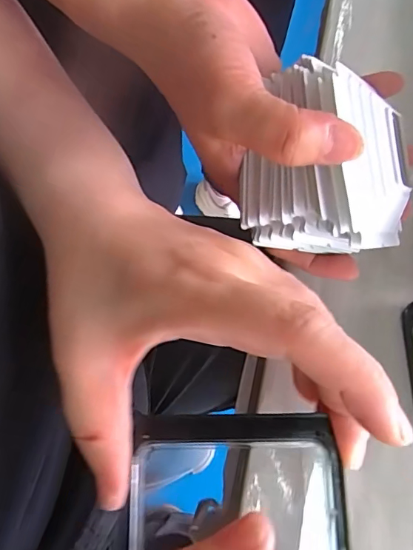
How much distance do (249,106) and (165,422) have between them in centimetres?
12.1

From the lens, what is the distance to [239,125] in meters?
0.176

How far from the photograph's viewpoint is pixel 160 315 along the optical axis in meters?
0.146

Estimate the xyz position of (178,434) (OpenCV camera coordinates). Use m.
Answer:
(-0.010, 0.060, 0.171)

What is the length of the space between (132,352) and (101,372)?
0.046 feet

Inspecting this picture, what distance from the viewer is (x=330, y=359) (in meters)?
0.125

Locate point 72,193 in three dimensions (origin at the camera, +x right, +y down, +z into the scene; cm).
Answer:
(-5.2, -3.1, 18.2)

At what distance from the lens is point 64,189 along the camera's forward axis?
182 millimetres

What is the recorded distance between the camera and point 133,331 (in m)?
0.153

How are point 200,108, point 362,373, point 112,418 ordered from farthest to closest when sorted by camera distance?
1. point 200,108
2. point 112,418
3. point 362,373

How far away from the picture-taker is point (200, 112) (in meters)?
0.188

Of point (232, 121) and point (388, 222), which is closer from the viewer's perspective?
point (232, 121)

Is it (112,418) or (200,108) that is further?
(200,108)

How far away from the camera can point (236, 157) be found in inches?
8.08

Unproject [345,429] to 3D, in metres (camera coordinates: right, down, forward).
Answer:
(0.047, 0.052, 0.153)

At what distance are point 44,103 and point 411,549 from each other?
10.73 inches

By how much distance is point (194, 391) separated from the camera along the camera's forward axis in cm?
39.3

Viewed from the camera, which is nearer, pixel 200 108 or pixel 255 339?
pixel 255 339

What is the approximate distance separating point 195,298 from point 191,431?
58 millimetres

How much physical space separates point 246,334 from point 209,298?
0.016 meters

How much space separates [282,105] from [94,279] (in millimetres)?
93

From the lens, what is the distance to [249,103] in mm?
173

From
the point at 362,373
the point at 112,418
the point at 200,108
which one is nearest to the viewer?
the point at 362,373
